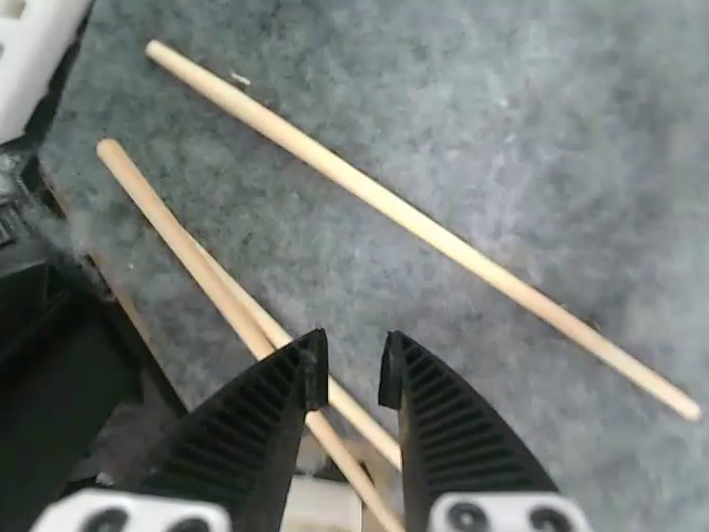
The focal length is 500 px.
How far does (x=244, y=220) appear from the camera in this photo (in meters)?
0.14

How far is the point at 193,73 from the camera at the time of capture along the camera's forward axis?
0.12 meters

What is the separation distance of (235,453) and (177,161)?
8.1 cm

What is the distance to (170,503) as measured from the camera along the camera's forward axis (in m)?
0.07

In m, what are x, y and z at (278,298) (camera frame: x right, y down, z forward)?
(-0.027, 0.010, 0.151)

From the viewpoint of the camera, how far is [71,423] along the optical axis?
13.5 centimetres

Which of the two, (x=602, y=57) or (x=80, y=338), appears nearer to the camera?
(x=602, y=57)

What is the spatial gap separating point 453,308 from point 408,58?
2.83 inches

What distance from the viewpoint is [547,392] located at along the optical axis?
16.4 centimetres

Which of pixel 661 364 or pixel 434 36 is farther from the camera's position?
pixel 661 364

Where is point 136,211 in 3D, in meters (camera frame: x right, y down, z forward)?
(-0.064, -0.016, 0.140)

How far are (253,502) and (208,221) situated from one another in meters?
0.08

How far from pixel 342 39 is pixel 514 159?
0.05 metres

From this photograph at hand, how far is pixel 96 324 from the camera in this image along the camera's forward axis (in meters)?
0.15

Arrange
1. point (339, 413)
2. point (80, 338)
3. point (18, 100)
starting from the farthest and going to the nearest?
point (339, 413)
point (80, 338)
point (18, 100)

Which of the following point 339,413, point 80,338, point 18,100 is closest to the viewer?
point 18,100

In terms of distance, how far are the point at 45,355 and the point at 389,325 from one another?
94mm

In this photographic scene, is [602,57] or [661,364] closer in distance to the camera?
[602,57]

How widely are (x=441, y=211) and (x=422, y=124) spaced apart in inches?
0.95

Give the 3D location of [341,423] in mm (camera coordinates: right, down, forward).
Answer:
(-8, 54, 171)

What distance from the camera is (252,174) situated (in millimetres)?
135

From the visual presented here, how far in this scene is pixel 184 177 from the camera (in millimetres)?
136

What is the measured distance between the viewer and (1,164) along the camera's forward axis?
135 mm
